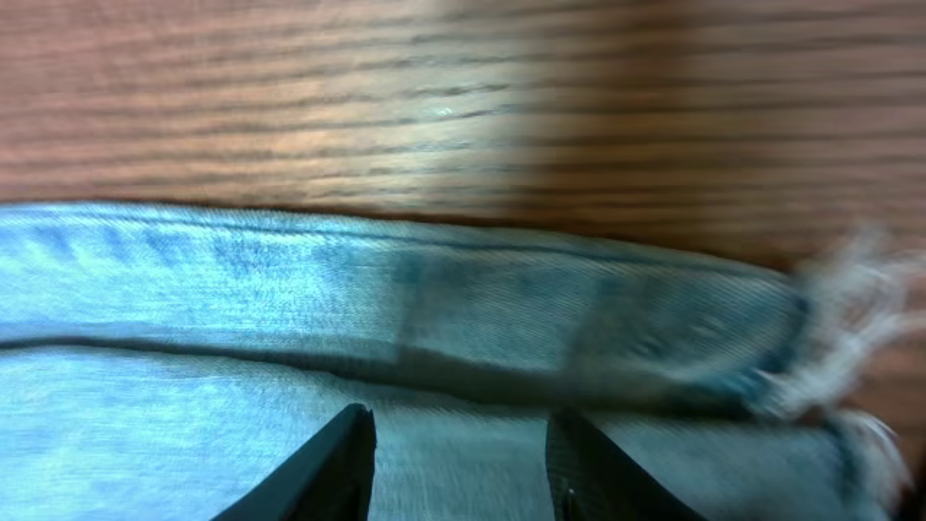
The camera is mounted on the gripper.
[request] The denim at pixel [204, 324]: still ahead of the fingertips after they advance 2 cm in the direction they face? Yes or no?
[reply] yes
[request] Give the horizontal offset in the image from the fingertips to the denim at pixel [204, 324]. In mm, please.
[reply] 66 left
